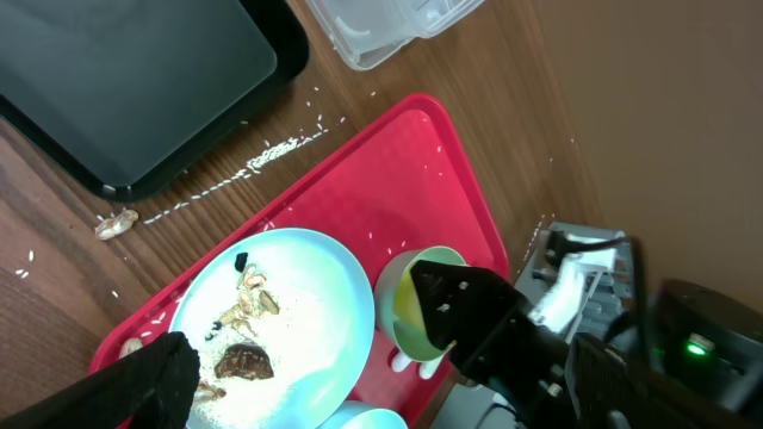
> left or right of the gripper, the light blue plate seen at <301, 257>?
left
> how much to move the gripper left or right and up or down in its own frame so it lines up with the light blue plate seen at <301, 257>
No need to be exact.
left: 7 centimeters; down: 11 centimeters
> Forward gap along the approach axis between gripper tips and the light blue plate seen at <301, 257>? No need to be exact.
22 centimeters
